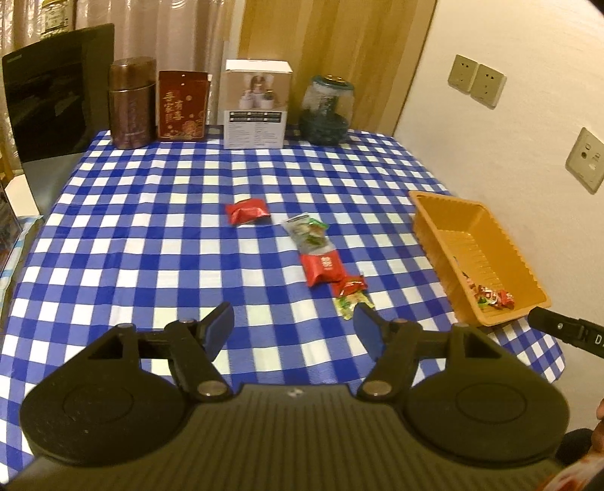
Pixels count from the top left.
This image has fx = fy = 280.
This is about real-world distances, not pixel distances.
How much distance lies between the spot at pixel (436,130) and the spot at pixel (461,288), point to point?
0.503 m

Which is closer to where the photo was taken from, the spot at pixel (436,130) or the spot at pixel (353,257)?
The spot at pixel (353,257)

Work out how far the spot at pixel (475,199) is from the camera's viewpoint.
0.555 m

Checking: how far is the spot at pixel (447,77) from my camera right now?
0.569 m

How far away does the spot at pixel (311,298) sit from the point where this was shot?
0.347 m

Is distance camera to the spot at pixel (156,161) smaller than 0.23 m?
No

